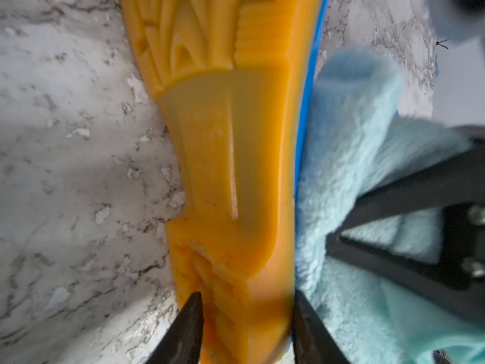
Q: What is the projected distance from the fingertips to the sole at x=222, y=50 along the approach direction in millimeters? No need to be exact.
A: around 8 mm
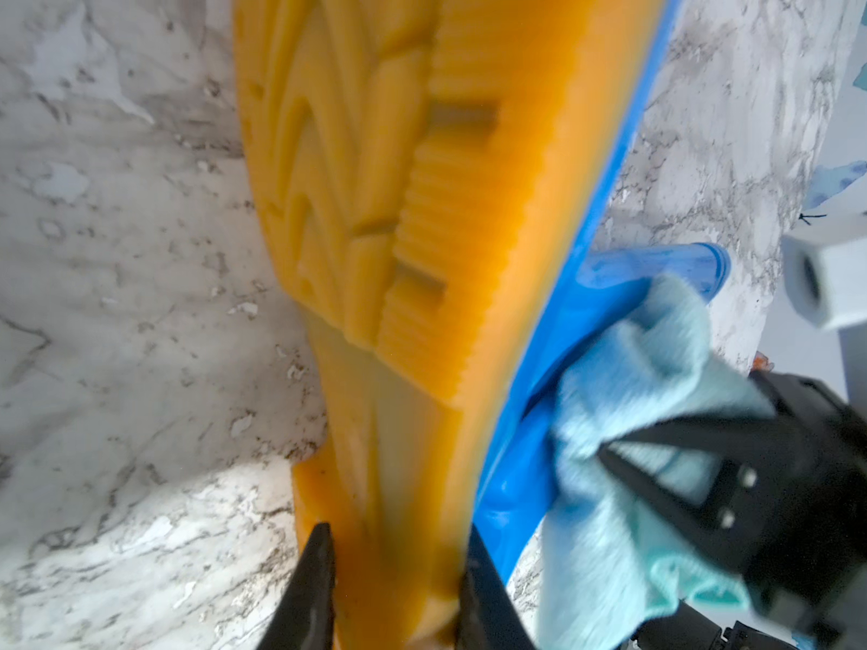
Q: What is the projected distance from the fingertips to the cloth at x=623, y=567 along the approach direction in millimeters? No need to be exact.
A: around 38 mm
